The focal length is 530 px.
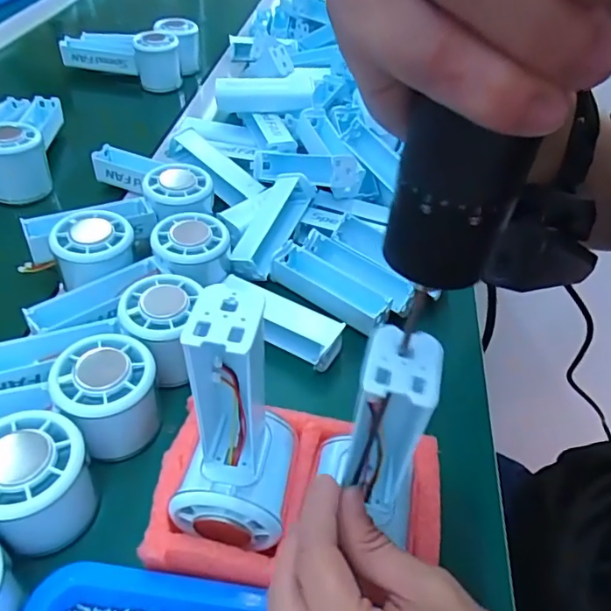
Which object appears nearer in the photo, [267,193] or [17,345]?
[17,345]

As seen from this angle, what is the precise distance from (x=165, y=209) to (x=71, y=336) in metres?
0.136

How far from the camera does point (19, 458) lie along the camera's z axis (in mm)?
260

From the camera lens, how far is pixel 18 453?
0.261 metres

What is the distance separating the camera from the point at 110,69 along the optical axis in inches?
28.22

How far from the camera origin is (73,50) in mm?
708

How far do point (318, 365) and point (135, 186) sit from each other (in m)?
0.273

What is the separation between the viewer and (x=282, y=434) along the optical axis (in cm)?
28.3

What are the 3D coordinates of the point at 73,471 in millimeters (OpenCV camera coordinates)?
(-114, 82, 262)

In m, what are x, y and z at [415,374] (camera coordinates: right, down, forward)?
(0.039, 0.024, 0.187)

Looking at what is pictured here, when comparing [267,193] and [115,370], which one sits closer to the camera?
[115,370]

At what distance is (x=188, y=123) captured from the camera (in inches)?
23.55

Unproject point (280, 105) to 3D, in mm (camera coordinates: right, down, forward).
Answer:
(-26, -207, 548)

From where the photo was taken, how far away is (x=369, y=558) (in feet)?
0.683

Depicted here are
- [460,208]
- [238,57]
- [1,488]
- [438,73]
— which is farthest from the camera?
[238,57]

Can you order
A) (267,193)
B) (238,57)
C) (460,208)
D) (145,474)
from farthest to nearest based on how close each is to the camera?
(238,57)
(267,193)
(145,474)
(460,208)

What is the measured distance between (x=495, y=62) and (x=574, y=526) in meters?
0.359

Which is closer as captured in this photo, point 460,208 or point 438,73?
point 438,73

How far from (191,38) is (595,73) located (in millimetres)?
739

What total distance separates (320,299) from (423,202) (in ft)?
0.960

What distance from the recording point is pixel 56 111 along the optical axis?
1.960ft

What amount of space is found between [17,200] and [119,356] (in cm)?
28.8

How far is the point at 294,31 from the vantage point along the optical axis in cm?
81.1
